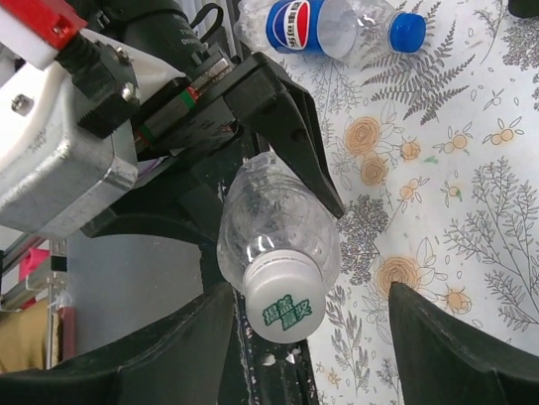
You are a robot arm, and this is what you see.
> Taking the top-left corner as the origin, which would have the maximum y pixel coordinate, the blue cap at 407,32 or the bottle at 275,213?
The bottle.
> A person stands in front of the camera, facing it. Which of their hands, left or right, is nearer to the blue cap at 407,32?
Left.
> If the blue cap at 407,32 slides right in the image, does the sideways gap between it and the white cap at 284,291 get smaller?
No.
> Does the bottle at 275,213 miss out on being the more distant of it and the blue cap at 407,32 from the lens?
Yes.
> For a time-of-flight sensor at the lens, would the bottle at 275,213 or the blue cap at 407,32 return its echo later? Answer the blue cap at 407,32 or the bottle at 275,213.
The blue cap.
